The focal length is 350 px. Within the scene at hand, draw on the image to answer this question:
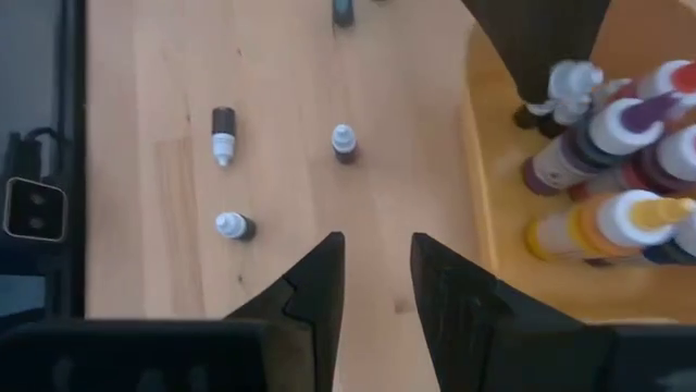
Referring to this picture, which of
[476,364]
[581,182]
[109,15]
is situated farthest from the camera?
[109,15]

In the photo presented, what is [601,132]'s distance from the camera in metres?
0.19

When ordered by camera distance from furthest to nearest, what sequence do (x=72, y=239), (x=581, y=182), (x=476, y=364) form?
1. (x=72, y=239)
2. (x=581, y=182)
3. (x=476, y=364)

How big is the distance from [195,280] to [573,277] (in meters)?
0.28

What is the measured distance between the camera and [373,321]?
25.8 centimetres

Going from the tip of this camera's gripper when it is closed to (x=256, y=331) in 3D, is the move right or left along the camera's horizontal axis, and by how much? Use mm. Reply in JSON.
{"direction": "left", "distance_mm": 20}

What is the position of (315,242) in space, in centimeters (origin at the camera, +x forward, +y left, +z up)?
(27.4, 2.5, -3.5)

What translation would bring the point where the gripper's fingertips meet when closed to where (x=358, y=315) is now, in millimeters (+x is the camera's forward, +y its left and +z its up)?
(150, 3, -68)

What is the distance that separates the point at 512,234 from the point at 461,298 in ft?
0.70

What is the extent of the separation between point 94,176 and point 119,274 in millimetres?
89

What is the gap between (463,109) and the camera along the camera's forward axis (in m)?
0.25

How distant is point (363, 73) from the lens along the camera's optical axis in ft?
1.00

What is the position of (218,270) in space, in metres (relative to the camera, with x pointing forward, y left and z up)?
(0.273, 0.101, -0.057)

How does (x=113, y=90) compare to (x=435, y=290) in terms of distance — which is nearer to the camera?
(x=435, y=290)

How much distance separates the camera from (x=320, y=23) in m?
0.32

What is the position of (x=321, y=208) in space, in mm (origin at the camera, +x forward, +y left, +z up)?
(280, 21, -9)

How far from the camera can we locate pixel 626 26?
24.1cm

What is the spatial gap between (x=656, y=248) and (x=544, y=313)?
185mm

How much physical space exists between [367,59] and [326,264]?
0.870ft

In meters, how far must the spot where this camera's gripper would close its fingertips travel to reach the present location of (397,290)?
0.16

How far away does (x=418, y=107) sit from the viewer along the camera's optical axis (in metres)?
0.29

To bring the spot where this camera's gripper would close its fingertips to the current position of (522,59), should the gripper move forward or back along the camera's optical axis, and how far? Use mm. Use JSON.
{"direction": "forward", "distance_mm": 71}

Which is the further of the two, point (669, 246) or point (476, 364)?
point (669, 246)

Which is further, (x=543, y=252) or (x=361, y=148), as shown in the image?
(x=361, y=148)

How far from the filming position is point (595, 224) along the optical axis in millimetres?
184

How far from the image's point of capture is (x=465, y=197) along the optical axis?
275 mm

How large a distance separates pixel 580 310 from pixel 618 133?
5.22 inches
